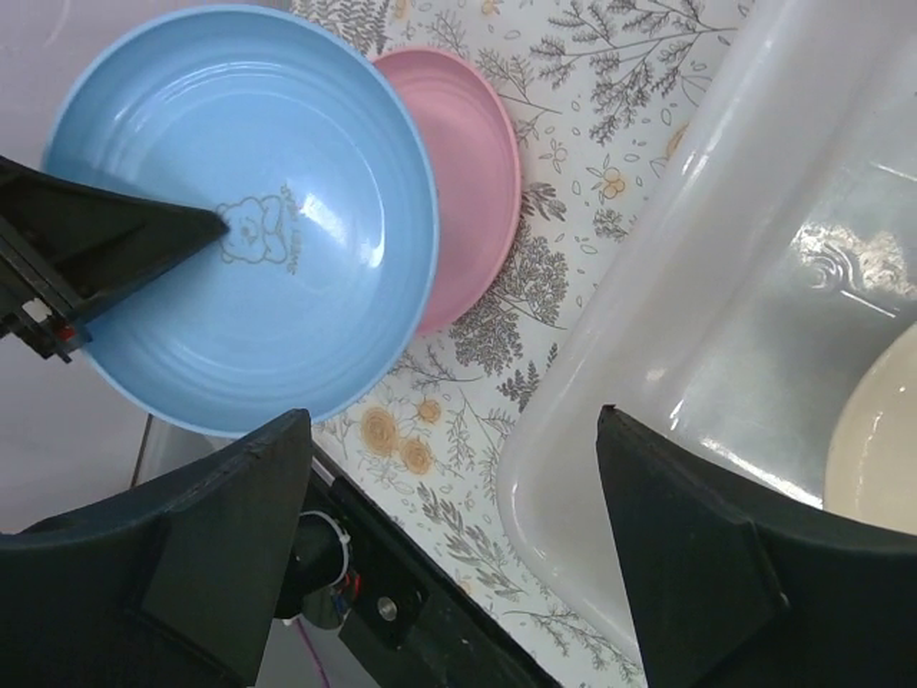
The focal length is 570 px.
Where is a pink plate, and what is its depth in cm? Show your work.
Location: (460, 115)
Opposite edges: (437, 50), (477, 299)
Apparent size = √((477 − 437)² + (299 − 50)²) = 252 px
Real size ≈ 16.5 cm
Distance from the camera = focal length × real size / apparent size = 570 × 16.5 / 252 = 37.3 cm
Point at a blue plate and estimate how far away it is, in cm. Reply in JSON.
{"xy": [237, 111], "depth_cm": 27.2}
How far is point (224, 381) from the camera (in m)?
0.29
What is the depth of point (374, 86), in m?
0.24
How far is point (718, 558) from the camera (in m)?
0.08
